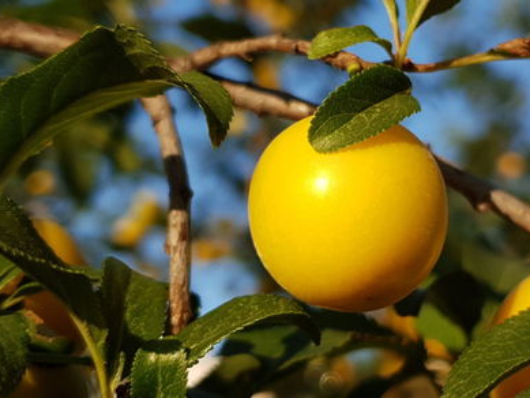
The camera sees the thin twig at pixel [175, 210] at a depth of 21.1 centimetres.
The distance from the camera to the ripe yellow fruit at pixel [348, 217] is 19.0 centimetres.
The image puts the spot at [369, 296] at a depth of 19.7 centimetres.
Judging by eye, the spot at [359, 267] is 19.2 centimetres from the camera.
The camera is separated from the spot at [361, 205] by 19.0 centimetres.
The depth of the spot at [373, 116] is 19.0 centimetres.
